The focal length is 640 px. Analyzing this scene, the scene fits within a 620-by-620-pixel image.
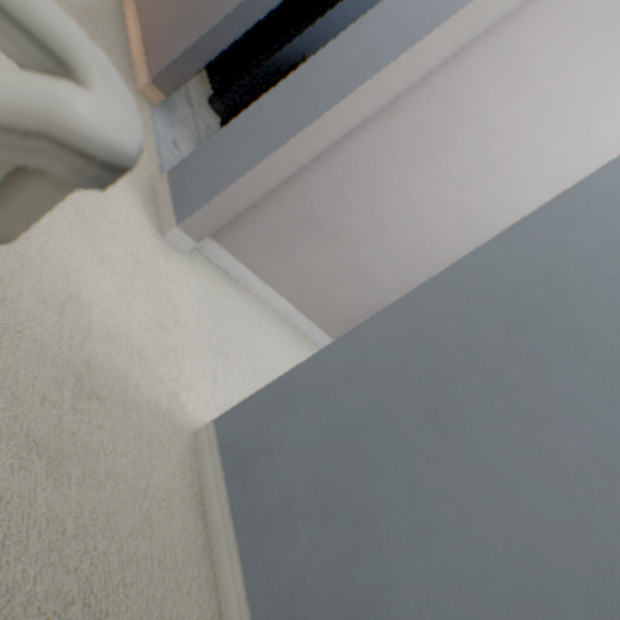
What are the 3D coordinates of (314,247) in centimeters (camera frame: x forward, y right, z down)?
(289, 2, -28)

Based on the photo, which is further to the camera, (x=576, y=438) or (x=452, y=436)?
(x=452, y=436)

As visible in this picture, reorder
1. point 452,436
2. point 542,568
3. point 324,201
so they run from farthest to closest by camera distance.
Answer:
point 324,201 > point 452,436 > point 542,568

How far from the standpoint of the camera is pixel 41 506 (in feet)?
4.20

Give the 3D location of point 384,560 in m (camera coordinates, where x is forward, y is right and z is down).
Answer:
(1.37, 0.16, 0.54)

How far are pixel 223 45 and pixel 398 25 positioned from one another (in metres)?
1.21

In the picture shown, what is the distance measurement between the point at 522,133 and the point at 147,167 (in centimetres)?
161

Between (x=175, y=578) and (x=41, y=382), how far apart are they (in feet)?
1.79

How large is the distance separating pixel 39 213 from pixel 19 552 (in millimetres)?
892

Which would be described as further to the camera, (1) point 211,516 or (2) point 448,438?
(1) point 211,516

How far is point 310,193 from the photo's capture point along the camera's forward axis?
2.67 meters

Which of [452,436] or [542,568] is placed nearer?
[542,568]

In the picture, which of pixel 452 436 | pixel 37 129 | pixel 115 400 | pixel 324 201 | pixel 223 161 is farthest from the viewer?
pixel 324 201

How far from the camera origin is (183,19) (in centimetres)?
339

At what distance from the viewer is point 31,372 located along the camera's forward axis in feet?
4.84

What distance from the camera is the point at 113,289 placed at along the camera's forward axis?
6.50ft

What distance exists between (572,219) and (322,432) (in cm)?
80

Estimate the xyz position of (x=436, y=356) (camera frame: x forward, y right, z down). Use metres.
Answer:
(1.55, 0.31, 0.11)

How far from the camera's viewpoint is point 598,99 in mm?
2698

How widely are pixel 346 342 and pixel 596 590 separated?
0.85 metres

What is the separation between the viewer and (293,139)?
2.33 meters

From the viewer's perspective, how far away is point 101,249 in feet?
6.75

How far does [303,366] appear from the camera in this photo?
1.77 metres
